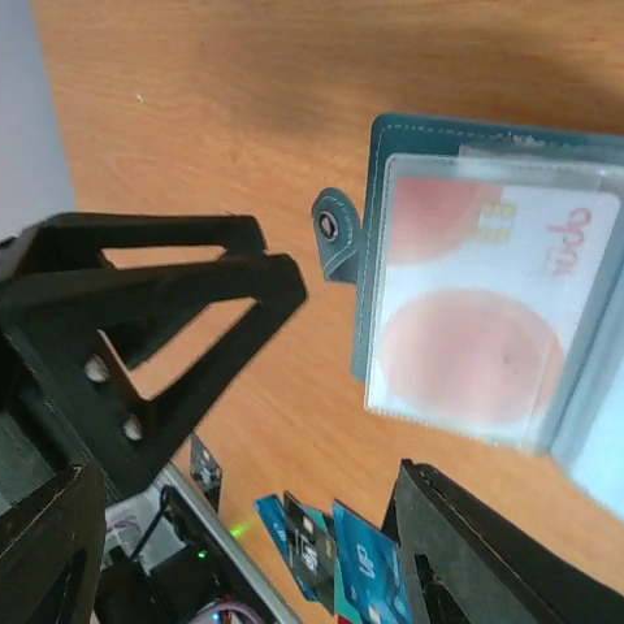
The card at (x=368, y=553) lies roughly 23.9 cm from the fingertips.
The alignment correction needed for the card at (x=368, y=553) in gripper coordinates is 6.9 cm right and 18.5 cm down.
